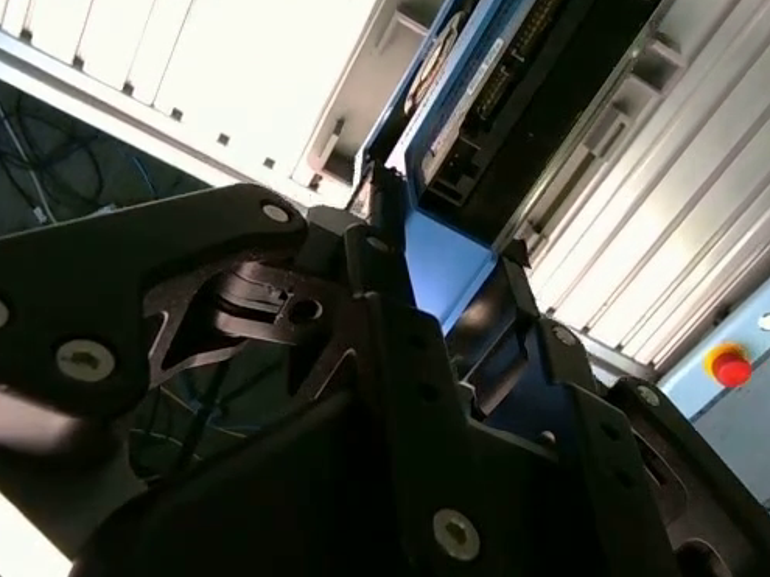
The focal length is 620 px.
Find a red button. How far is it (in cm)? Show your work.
Location: (730, 367)
Edge pixels: (711, 369), (752, 369)
Size in pixels = 752 - 711 = 41 px
Actual size ≈ 3.3 cm
Distance = focal length * actual size / size in pixels = 620 * 3.3 / 41 = 49.9 cm
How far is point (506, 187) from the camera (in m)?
0.14
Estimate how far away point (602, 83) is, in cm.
13.3
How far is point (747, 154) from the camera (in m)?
0.49
